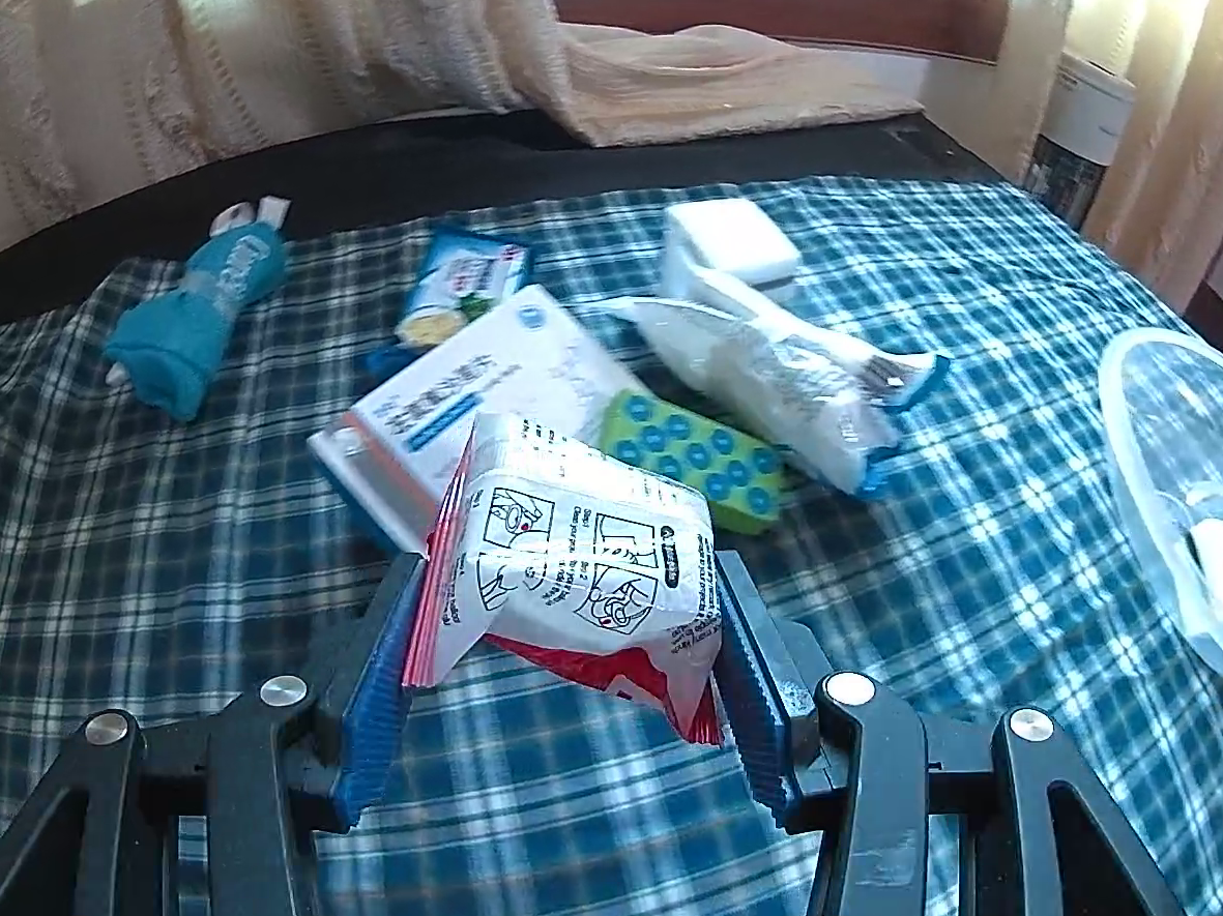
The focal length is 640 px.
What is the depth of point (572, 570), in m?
0.096
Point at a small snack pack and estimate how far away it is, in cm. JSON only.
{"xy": [465, 285], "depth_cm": 26.8}
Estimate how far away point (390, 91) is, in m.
0.376
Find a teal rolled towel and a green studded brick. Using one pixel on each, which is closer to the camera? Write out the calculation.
Teal rolled towel: pixel (195, 325), depth ≈ 23.3 cm
Green studded brick: pixel (693, 461), depth ≈ 19.9 cm
Comparison: 19.9 < 23.3
Closer to the camera: green studded brick
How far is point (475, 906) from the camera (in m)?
0.125
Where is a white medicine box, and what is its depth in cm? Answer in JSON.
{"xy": [465, 386], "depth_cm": 20.6}
